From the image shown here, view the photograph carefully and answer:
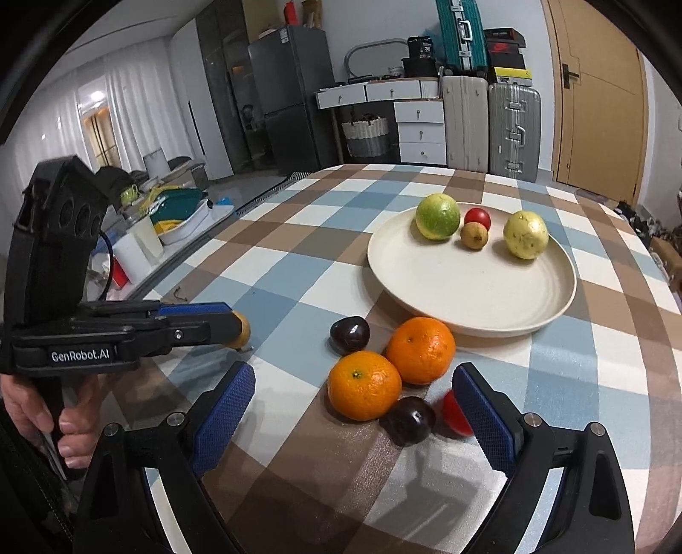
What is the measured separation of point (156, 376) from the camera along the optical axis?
18.4cm

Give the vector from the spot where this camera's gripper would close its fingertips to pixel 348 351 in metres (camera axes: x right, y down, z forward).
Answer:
(-0.004, 0.001, 0.042)

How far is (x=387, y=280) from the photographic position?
0.219 meters

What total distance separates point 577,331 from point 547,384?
0.215 ft

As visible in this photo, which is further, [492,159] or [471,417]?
[492,159]

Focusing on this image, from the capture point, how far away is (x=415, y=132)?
1527 mm

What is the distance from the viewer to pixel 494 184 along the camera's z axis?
1.298 ft

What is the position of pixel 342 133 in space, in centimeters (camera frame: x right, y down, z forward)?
(-8.9, -136.6, 190.1)

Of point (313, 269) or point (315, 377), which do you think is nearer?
point (315, 377)

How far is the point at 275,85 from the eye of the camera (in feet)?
5.228

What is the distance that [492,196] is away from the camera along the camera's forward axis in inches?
13.94

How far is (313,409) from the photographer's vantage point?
15.4 centimetres

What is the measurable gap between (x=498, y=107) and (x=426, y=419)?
70.06 inches

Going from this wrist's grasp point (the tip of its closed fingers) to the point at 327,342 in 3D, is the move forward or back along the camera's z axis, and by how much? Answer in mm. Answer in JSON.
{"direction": "forward", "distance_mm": 64}

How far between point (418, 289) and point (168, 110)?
12.612ft

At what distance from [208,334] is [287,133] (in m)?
2.339

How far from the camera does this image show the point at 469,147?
4.622 ft

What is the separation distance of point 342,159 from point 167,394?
2.278m

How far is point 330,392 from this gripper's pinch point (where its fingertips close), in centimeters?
2.2

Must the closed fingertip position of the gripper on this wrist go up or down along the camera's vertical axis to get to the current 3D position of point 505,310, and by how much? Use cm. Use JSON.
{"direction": "up", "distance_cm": 2.4}

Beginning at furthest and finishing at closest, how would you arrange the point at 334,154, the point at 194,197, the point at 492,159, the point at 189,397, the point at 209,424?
1. the point at 334,154
2. the point at 492,159
3. the point at 194,197
4. the point at 189,397
5. the point at 209,424

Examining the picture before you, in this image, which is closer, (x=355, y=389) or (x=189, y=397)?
(x=355, y=389)

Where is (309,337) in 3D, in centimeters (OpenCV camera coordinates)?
(-3.4, 3.2, 19.9)

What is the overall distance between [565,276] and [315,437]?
0.240 m

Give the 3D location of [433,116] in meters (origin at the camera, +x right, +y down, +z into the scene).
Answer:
(0.531, -1.187, 1.377)

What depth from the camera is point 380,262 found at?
229mm

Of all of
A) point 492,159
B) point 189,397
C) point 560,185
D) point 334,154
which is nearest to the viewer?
point 189,397
